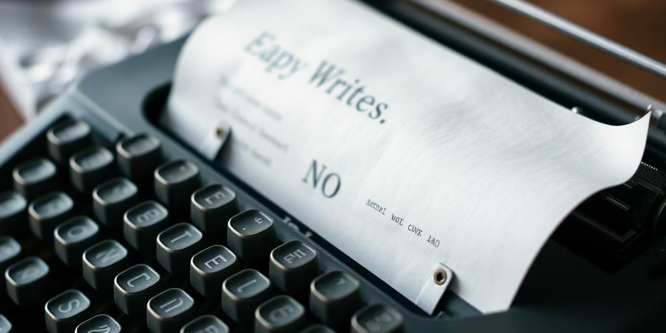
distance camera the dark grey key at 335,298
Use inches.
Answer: Somewhere near 12 inches.
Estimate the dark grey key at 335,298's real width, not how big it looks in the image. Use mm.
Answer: Just about 14 millimeters.
